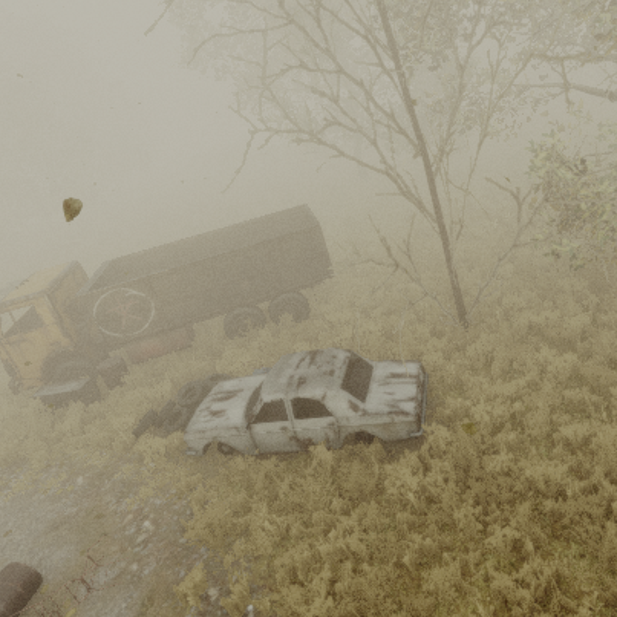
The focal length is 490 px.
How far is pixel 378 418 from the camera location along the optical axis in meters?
7.97

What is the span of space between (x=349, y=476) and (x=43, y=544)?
5.39 m

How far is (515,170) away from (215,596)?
1997 centimetres

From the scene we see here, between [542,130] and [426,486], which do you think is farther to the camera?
[542,130]

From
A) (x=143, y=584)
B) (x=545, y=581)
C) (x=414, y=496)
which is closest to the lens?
(x=545, y=581)

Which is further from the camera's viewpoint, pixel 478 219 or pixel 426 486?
pixel 478 219

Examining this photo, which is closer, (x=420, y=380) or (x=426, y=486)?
(x=426, y=486)

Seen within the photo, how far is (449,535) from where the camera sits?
6.53m

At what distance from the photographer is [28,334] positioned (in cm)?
1258

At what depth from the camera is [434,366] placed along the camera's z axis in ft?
31.3

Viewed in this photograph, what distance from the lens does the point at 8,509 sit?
10.2 m

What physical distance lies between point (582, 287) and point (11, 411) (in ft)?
44.7

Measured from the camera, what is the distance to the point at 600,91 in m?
11.5

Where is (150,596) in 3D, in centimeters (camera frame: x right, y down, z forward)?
(-209, 392, 737)

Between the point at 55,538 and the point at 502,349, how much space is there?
27.5 ft

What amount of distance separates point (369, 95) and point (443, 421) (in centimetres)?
590

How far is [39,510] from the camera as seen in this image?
9.90 m

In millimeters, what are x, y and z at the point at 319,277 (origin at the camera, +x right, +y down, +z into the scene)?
(345, -828, 12845)

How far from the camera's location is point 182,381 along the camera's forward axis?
12.5 metres

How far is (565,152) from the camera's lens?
68.0 feet

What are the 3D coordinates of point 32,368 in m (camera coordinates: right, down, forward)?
(-6.47, 1.37, 12.93)

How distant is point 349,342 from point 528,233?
6.07 m

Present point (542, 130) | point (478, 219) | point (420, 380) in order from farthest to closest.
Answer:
1. point (542, 130)
2. point (478, 219)
3. point (420, 380)
